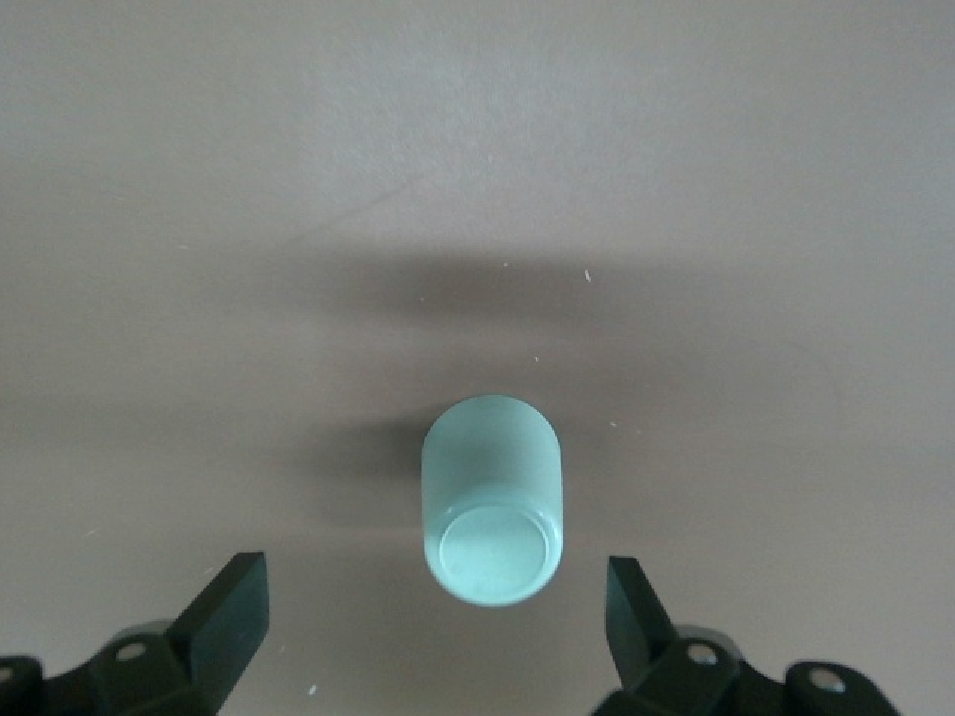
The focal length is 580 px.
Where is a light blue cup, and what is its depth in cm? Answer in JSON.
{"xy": [493, 500], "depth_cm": 22.6}
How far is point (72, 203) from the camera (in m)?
0.275
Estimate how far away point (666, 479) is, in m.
0.316
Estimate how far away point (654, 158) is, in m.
0.270
